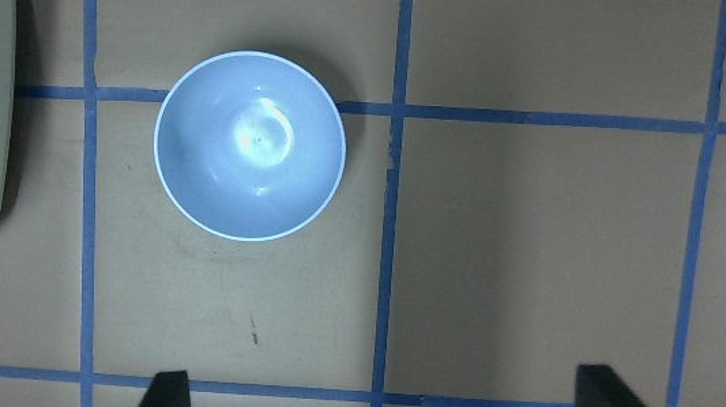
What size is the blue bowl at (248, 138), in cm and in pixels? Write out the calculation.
Actual size ≈ 13.4 cm
Edge pixels: (154, 146), (345, 146)
Size in the image = 345 − 154 = 191 px
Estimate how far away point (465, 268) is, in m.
0.504
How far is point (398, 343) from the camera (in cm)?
51.3
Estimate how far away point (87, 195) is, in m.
0.504
